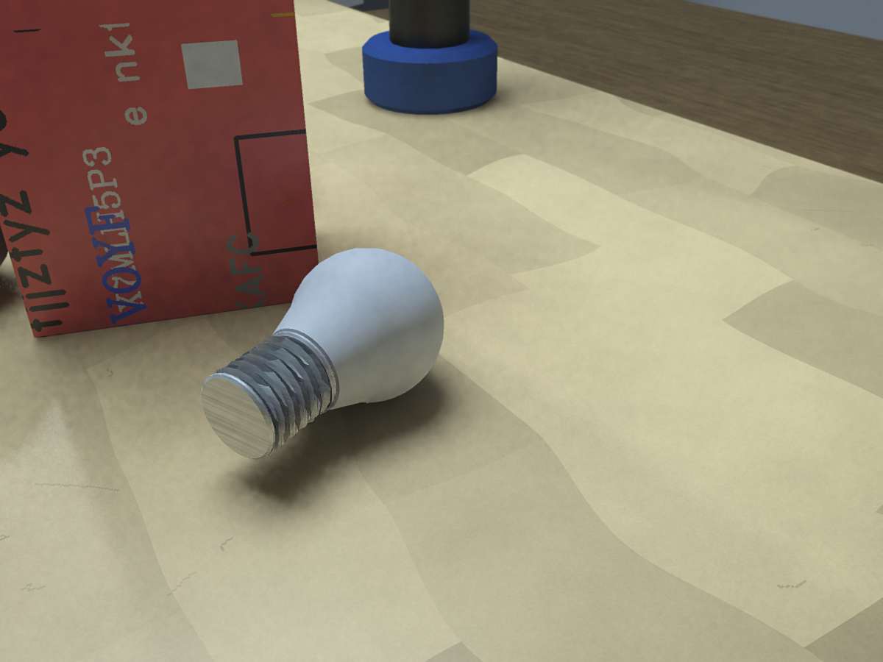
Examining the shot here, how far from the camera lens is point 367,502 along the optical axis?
0.226 metres

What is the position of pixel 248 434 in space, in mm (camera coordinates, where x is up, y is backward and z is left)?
(-26, -219, 49)

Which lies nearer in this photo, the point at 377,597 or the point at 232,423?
the point at 377,597

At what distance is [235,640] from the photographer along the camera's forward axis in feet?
0.620

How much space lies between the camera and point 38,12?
0.249 m

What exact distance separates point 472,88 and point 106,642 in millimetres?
394

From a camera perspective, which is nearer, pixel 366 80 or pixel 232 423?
pixel 232 423

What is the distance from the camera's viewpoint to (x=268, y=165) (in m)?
0.289

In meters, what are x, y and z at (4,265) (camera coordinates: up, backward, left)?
(0.026, -0.347, 0.175)

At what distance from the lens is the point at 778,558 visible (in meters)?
0.208

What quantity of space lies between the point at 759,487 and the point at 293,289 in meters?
0.172

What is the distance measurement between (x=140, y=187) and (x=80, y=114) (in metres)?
0.029

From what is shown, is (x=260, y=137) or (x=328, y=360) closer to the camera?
(x=328, y=360)

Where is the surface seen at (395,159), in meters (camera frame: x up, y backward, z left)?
(0.089, -0.448, 0.024)

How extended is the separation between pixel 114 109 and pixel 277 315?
0.087 metres

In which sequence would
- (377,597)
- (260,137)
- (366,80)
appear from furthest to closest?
(366,80) > (260,137) > (377,597)

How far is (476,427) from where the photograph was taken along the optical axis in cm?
25.3

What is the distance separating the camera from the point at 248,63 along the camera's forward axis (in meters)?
0.271

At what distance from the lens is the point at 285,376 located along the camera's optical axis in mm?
221

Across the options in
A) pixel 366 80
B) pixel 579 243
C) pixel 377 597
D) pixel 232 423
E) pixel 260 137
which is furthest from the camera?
pixel 366 80

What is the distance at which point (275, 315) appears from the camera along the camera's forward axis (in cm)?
31.1

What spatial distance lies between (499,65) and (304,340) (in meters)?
0.430

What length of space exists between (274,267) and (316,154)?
16.3 centimetres
